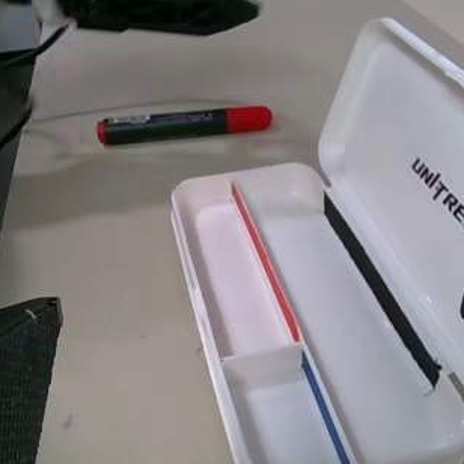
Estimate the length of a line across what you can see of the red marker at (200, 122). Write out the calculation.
Actual size ≈ 12.1 cm
Endpoints: (97, 133), (272, 116)
Size in pixels = sqrt((272 - 97)^2 + (133 - 116)^2) = 176 px
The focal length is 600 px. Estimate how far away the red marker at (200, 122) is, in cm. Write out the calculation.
Depth = focal length * actual size / size in pixels = 600 * 12.1 / 176 = 41.2 cm
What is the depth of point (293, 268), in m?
0.299
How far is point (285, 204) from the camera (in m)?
0.341
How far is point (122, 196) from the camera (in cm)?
37.3
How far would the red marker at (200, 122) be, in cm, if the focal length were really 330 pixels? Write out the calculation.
Depth = focal length * actual size / size in pixels = 330 * 12.1 / 176 = 22.7 cm
